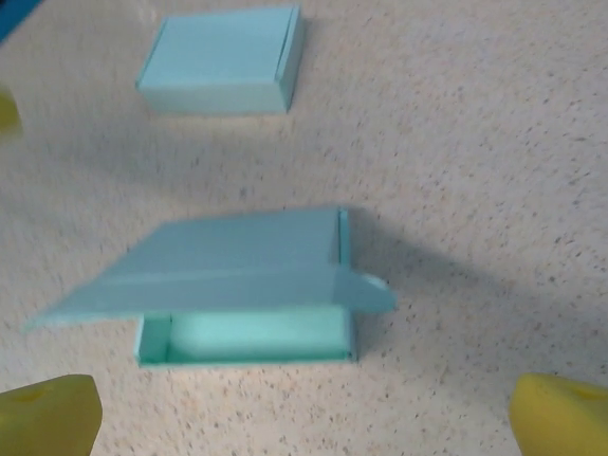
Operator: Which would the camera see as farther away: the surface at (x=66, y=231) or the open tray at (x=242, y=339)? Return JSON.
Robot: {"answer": "surface at (x=66, y=231)"}
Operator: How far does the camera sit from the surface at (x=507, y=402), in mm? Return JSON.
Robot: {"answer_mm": 261}
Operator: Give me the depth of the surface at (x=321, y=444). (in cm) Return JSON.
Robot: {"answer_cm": 26.8}
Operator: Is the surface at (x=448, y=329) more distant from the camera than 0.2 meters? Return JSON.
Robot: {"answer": true}
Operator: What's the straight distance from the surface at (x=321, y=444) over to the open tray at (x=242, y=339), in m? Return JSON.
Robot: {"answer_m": 0.093}
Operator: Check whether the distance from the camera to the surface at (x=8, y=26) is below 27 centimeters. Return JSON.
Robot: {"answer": false}
